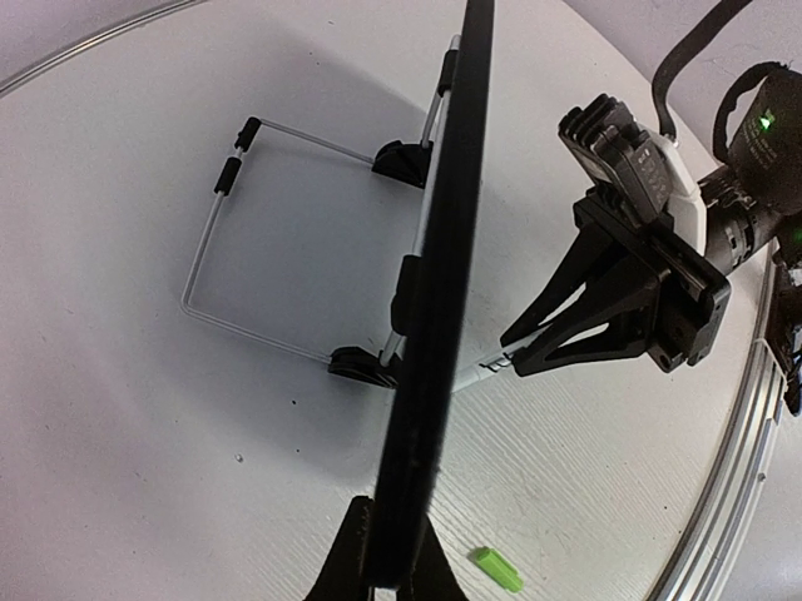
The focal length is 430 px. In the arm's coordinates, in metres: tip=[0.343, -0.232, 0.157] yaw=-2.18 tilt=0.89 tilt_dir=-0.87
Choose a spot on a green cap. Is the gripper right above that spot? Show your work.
Green cap: pixel (485, 557)
Where the gripper would land: (311, 482)
Offset right in the picture ≈ 0.112 m
Offset up in the picture ≈ -0.054 m
Picture right, in the arm's axes = (cos(yaw), sin(yaw)) = (cos(-2.18), sin(-2.18)) = (-0.572, -0.820)
Picture up, in the arm's axes = (-sin(yaw), cos(yaw)) = (0.820, -0.572)
Move = offset right * picture right + offset up * picture up = 0.112 * (-0.572, -0.820) + (-0.054) * (0.820, -0.572) = (-0.108, -0.061) m
Goal = tip + move = (0.343, -0.232) + (-0.108, -0.061) = (0.235, -0.293) m
Distance to move = sqrt((-0.108)^2 + (-0.061)^2) = 0.124 m
Lined up (within 0.02 m)? 0.124 >= 0.02, so no
